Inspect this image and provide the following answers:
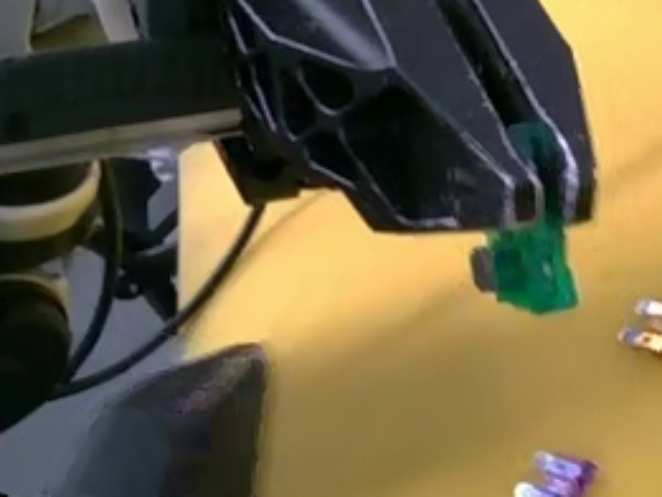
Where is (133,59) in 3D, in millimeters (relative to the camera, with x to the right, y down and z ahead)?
(-29, -28, 153)

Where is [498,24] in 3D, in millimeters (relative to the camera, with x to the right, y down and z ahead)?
(18, -25, 109)

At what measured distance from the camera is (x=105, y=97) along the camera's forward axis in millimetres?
151

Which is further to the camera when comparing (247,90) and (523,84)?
(247,90)

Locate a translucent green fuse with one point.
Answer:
[536, 267]

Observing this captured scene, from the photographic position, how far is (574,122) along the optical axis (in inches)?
3.68

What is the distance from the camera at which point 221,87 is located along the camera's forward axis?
0.514 ft

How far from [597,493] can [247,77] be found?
0.531 ft

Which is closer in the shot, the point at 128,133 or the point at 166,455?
the point at 166,455

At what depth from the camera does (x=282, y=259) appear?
44.6 centimetres

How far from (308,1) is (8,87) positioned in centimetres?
4.9

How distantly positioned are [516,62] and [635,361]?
0.192 meters

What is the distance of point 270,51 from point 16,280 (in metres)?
0.224

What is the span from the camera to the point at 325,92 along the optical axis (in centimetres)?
11.4

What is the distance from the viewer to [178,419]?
0.076 m

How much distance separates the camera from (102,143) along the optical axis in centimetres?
15.4

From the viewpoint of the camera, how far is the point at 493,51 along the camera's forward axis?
0.347ft

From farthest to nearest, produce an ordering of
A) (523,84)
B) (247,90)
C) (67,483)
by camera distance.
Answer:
(247,90), (523,84), (67,483)
